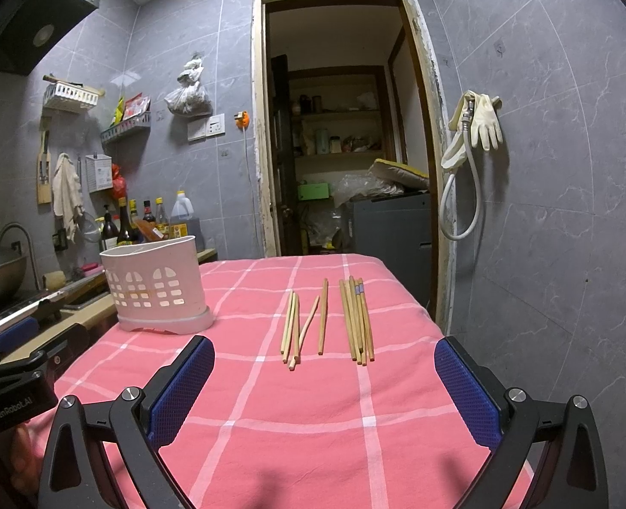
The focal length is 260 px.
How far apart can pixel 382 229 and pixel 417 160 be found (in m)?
0.72

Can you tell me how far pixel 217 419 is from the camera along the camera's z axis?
0.17 m

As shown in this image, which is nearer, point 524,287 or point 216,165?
point 524,287

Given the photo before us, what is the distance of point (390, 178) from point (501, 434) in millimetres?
1475

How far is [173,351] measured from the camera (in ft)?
0.93

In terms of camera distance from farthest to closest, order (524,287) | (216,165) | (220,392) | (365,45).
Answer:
(365,45)
(216,165)
(524,287)
(220,392)

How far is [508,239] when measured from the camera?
2.278 feet

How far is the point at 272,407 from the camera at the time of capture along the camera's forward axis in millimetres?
189

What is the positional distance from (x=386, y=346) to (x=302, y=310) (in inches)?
6.16

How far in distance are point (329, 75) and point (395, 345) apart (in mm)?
2425

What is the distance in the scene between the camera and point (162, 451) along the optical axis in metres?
0.13

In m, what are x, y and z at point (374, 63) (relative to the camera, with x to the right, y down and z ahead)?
(0.531, -1.712, 1.856)

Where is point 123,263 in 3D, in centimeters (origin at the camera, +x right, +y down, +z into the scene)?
(-27.3, 1.1, 30.9)

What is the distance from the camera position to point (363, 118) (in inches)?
82.94

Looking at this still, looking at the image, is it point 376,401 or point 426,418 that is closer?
point 426,418

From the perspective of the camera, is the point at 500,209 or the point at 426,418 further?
the point at 500,209

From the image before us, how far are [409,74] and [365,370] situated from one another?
191.0 centimetres

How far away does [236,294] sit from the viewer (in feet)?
1.50

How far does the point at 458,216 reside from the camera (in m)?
0.94

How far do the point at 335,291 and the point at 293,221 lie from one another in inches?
56.14

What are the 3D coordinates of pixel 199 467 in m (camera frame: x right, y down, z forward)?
(-0.078, 0.142, 0.121)

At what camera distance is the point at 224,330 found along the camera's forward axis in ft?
1.12

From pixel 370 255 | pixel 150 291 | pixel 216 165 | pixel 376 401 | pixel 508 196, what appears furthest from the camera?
pixel 370 255
